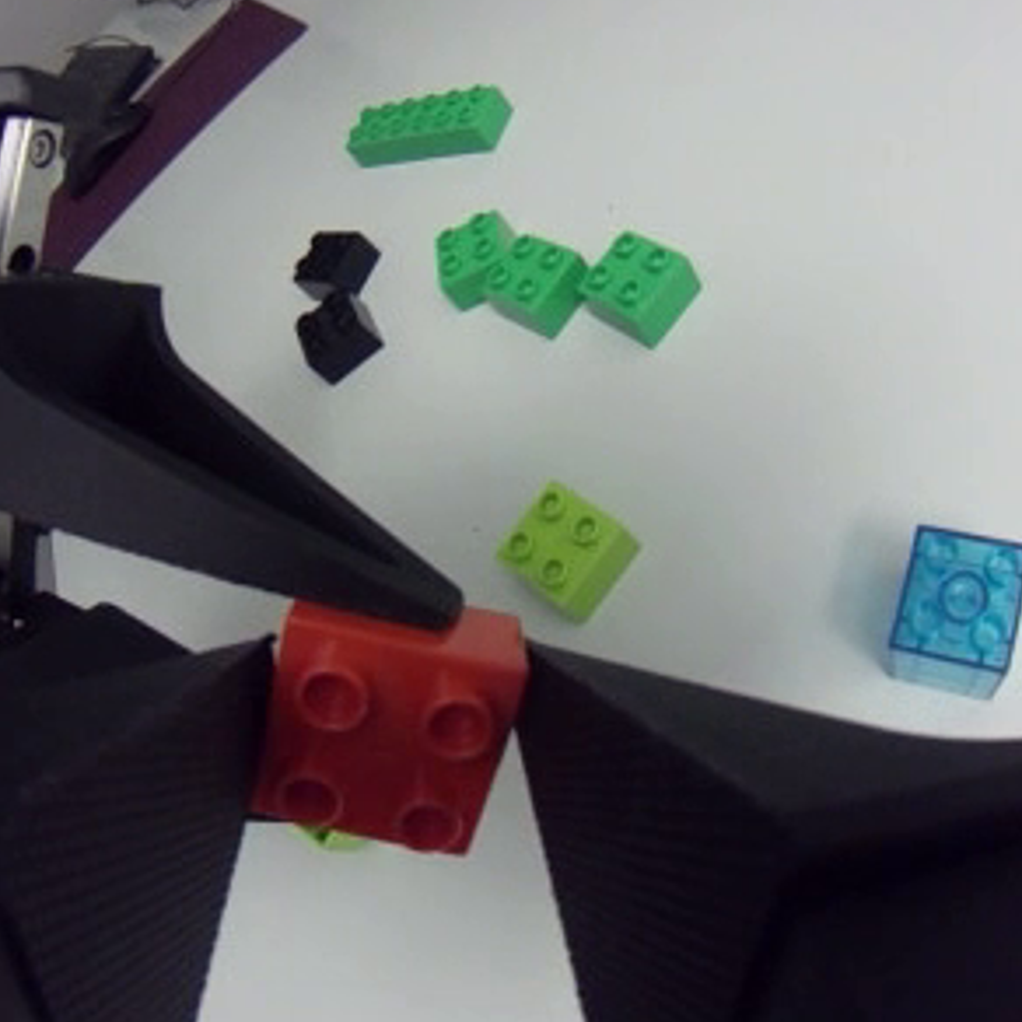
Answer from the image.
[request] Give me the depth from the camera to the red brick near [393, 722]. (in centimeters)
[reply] It's about 9.8 centimeters away.
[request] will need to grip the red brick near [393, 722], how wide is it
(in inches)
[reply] I'd put it at 1.2 inches.
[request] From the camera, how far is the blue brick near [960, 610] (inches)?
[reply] I'd estimate 5.7 inches.
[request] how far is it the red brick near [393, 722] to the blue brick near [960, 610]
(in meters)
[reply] The distance is about 0.136 meters.
